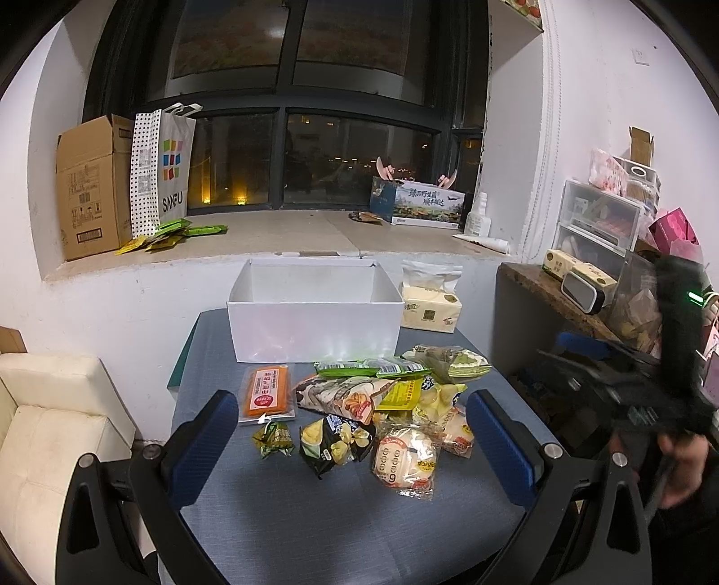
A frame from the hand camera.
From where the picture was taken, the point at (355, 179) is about 104cm away.
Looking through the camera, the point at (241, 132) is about 82cm away.
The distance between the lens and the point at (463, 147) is 98cm.
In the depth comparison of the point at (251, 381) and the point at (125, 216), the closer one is the point at (251, 381).
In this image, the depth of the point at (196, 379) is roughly 39cm.
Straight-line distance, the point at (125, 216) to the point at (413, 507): 91cm.
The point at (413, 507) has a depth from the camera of 26cm.
